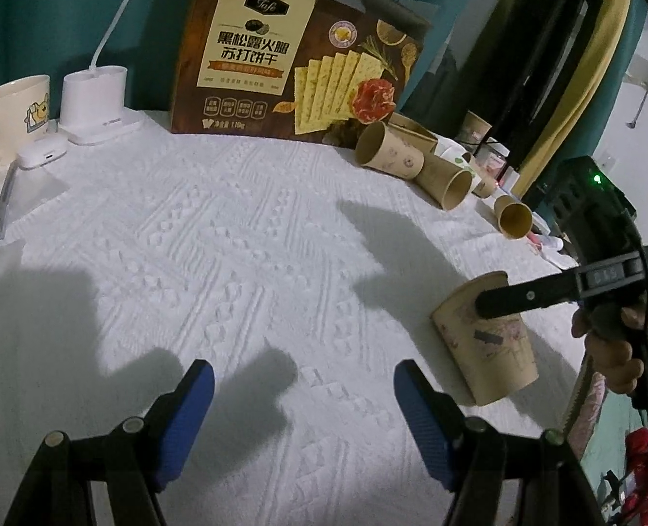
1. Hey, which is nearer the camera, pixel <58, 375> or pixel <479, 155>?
Pixel <58, 375>.
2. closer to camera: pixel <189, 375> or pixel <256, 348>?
Pixel <189, 375>.
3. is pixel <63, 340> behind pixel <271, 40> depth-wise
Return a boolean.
False
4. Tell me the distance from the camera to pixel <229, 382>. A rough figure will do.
6 inches.
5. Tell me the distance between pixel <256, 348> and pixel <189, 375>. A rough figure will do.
3 inches.
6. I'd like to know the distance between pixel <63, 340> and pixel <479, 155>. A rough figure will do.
33 inches.
